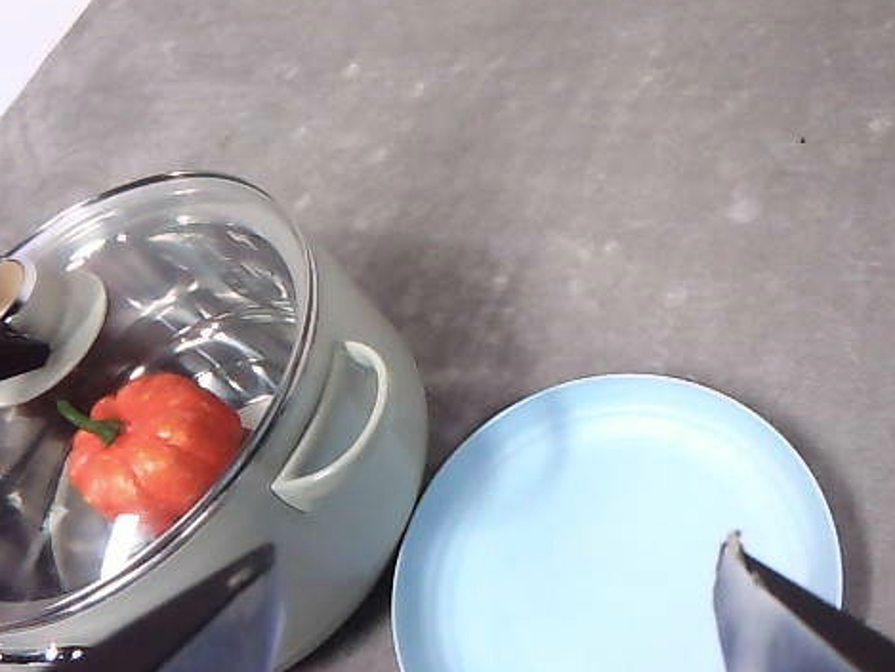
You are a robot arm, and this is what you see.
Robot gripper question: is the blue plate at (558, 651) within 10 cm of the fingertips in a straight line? No.
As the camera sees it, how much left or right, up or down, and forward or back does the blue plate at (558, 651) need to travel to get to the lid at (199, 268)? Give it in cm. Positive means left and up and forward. +18.6, +18.4, +7.2
